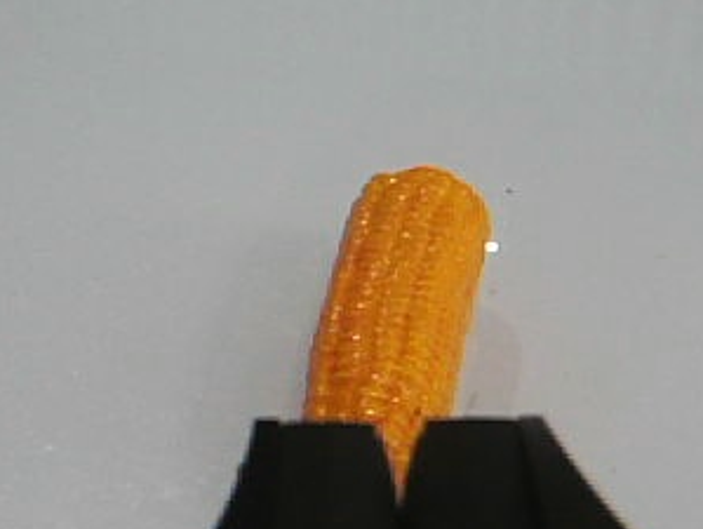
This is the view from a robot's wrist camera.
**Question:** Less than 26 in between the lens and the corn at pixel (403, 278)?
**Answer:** yes

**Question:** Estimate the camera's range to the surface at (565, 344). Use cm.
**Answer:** 37.4 cm

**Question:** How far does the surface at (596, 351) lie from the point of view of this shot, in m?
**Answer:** 0.372 m

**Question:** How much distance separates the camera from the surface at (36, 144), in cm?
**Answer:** 46.6 cm

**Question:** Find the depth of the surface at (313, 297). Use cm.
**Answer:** 39.1 cm

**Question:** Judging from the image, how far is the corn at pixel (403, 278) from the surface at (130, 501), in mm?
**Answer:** 96 mm

